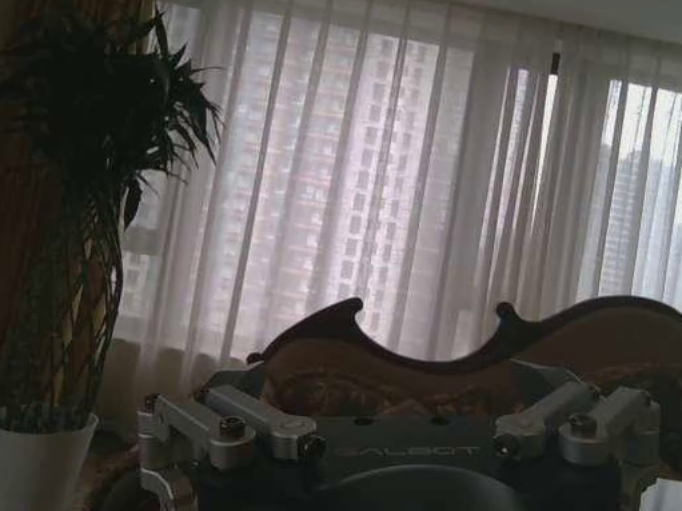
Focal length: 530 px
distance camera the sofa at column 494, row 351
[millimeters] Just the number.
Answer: 1892
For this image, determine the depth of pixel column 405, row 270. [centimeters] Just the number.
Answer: 247.1
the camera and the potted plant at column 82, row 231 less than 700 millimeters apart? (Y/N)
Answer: N
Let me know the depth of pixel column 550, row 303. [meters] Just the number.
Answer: 2.465
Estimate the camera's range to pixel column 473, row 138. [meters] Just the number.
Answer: 2.492
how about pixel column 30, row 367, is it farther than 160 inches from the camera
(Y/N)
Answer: N
